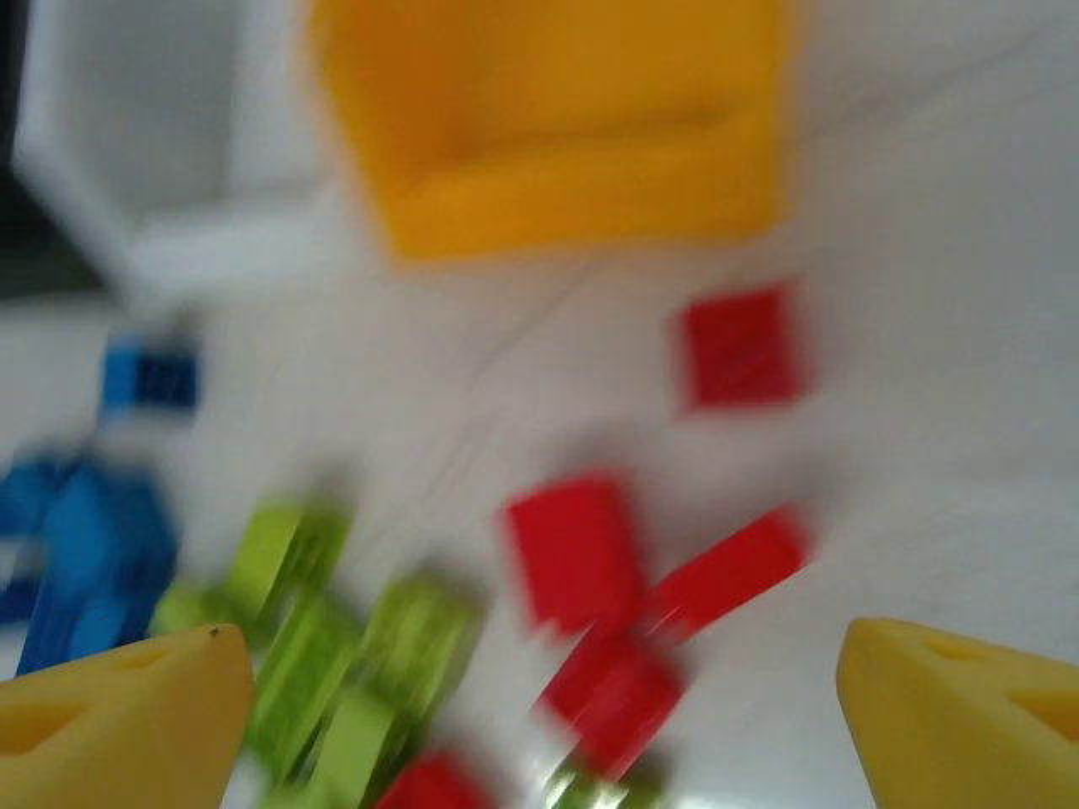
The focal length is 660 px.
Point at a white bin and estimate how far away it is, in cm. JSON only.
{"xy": [187, 253], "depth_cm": 24.2}
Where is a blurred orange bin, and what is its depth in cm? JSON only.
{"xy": [574, 187], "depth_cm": 18.7}
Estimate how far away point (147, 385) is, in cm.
27.2
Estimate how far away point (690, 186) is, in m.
0.176
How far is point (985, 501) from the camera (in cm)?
17.4
